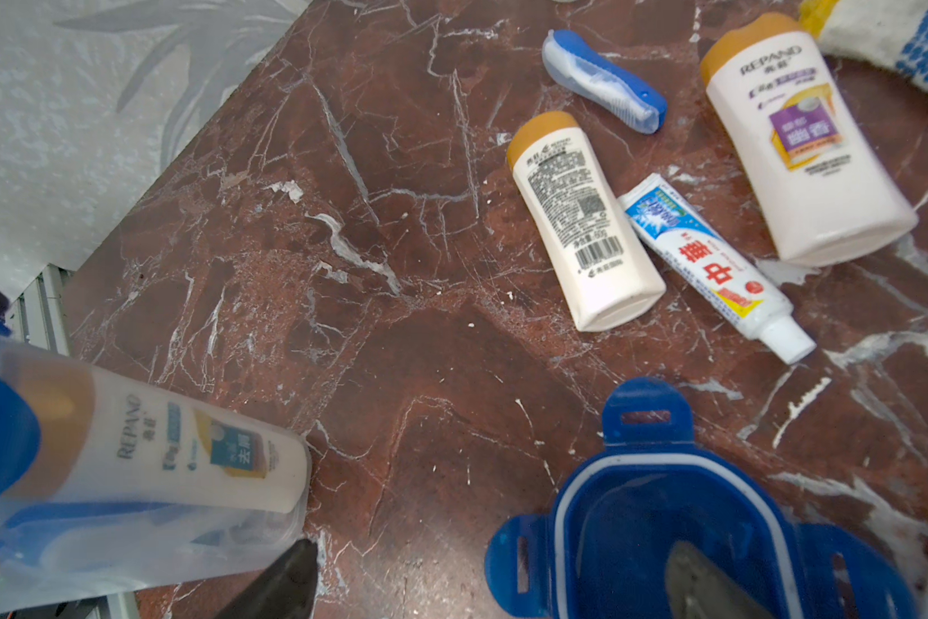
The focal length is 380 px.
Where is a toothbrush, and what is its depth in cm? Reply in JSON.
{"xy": [603, 83], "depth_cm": 21.6}
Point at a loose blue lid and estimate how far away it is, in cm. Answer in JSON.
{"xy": [663, 526], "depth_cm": 14.1}
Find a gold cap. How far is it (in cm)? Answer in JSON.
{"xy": [49, 430], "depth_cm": 11.1}
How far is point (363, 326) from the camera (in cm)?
23.4
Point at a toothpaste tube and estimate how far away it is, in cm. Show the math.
Pixel: (713, 268)
Opposite edges: (632, 189), (805, 355)
Size in the image = √((805 − 632)² + (355 − 189)²) = 240 px
Real size ≈ 10.4 cm
Distance = focal length × real size / size in the image = 380 × 10.4 / 240 = 16.5 cm
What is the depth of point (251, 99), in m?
0.41
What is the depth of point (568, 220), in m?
0.17
